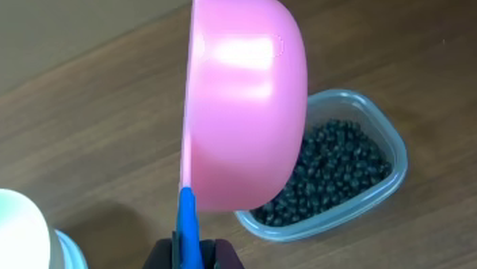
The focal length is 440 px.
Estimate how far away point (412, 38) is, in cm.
52.9
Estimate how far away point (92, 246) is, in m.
0.491
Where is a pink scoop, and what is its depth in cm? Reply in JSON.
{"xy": [243, 101], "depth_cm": 10.7}
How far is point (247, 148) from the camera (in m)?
0.108
